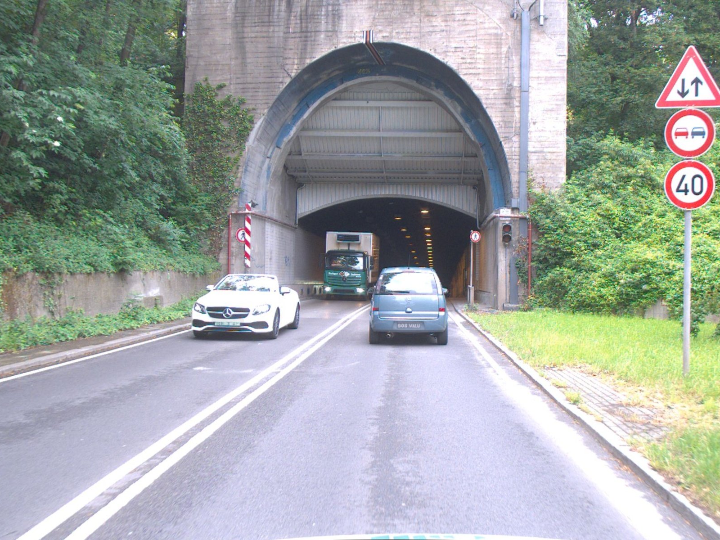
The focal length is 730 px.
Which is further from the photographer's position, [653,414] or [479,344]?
[479,344]

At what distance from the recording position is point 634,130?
103 ft

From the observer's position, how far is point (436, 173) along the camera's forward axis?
3625cm

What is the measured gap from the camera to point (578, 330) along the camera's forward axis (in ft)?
52.4

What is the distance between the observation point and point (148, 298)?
21495mm

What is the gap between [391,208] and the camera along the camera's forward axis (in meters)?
45.3

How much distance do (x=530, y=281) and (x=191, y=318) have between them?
13.4 meters

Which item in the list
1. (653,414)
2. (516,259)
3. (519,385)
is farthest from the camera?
(516,259)

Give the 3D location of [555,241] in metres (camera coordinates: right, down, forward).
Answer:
(7.34, -1.02, 26.92)

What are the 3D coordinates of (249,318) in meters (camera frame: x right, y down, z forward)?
(-2.43, 1.02, 16.21)

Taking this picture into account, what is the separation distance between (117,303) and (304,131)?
17.4 m

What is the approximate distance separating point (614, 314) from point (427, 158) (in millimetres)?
14534

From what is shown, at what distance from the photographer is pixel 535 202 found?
92.3ft

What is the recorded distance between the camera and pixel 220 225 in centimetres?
3027

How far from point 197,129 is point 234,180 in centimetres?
261

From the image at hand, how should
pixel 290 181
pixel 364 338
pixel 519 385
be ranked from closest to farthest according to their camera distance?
pixel 519 385
pixel 364 338
pixel 290 181

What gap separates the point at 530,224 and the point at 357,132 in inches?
396

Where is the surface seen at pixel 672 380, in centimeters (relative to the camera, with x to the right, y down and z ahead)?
(386, 129, 884)

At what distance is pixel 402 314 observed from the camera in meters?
14.5

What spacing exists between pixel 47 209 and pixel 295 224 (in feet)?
67.0

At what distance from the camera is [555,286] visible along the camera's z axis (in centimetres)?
2662

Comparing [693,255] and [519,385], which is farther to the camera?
[693,255]

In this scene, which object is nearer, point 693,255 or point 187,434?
point 187,434
